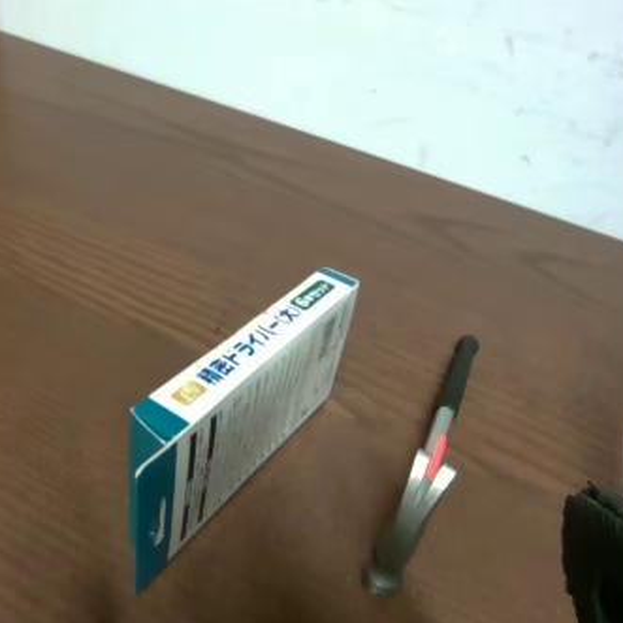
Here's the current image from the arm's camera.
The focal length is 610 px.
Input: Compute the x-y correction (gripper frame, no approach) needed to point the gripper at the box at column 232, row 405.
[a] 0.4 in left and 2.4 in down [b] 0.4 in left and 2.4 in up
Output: a
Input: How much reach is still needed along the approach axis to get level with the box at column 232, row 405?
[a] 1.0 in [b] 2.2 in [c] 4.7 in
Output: c
